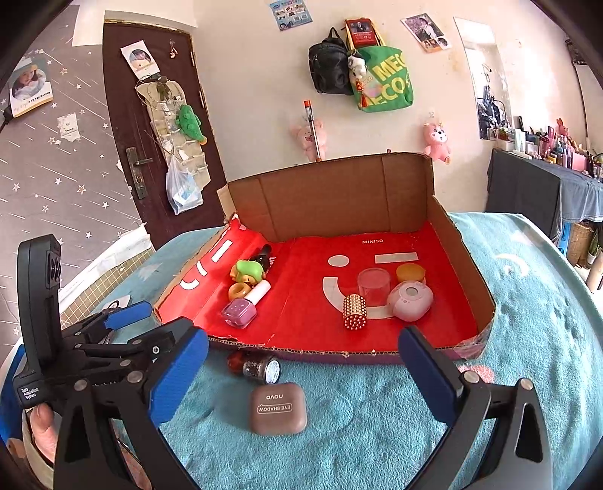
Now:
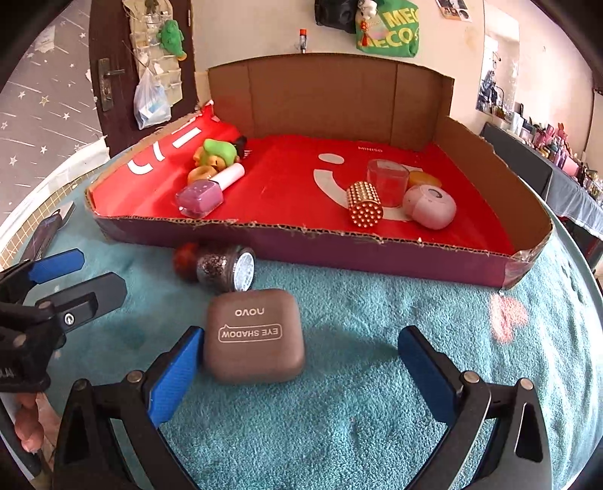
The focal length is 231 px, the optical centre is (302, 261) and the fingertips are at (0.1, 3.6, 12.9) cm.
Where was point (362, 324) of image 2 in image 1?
[346, 400]
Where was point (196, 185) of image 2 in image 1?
[235, 304]
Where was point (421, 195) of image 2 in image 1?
[399, 297]
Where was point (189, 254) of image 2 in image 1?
[238, 360]
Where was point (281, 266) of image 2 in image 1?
[297, 364]
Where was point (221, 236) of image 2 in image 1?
[256, 350]
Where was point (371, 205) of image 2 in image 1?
[356, 317]
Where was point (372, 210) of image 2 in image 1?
[358, 320]
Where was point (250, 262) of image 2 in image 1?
[276, 365]
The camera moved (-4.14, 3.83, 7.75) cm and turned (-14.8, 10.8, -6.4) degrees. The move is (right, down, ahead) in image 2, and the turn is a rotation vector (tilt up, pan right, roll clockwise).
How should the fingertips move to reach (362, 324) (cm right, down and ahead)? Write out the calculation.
Match in image 1: (346, 400)
Lens distortion: significant, but it mostly cancels in the depth
With the camera's turn undone = (346, 400) rotated by (14.8, -10.8, 6.4) degrees = (289, 328)
Shift in x = 289 − 362 = -73 px
Pixels from centre = 289 − 302 = -13 px
Depth = (focal length × move right − pixels from centre × move ahead) ÷ shift = (231 × (-4.14) − (-13) × 7.75) ÷ (-73) = (-956.34 − (-100.75)) ÷ (-73) = -855.59 ÷ (-73) = 11.7 cm
Right of the camera ≈ 3.2 cm
Down from the camera ≈ 3.3 cm
Offset = (right, down, depth) − fingertips = (3.2, 3.3, 11.7) − (0.1, 3.6, 12.9) = (3.1, -0.3, -1.2) cm
If I closed now, would that point be between the fingertips? maybe
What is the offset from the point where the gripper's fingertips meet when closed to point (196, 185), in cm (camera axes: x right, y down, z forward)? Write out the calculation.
Match in image 1: (235, 304)
Lens distortion: too large to triangulate
Estimated depth ≈ 18.4 cm
Right of the camera ≈ -9.5 cm
Down from the camera ≈ -6.8 cm
Offset = (right, down, depth) − fingertips = (-9.5, -6.8, 18.4) − (0.1, 3.6, 12.9) = (-9.6, -10.4, 5.5) cm
If I closed now, would that point be between the fingertips? no
